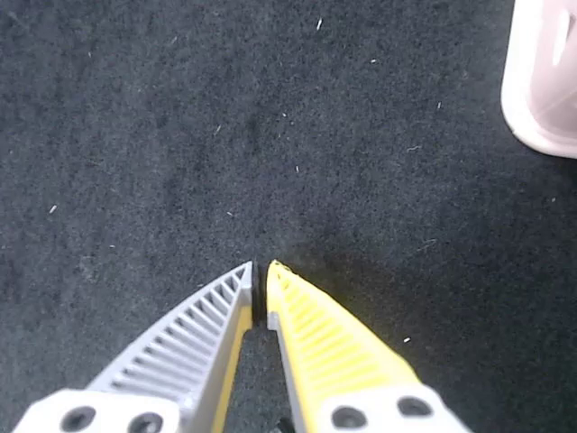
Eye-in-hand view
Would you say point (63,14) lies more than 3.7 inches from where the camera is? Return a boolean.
True

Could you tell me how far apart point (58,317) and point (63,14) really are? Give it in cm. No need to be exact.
11 centimetres

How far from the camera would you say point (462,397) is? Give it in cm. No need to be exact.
Looks like 13 centimetres.

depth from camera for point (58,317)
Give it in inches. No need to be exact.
The depth is 6 inches.

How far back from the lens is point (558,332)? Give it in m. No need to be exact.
0.12 metres or so.

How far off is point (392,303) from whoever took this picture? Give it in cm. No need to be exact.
About 13 centimetres from the camera.

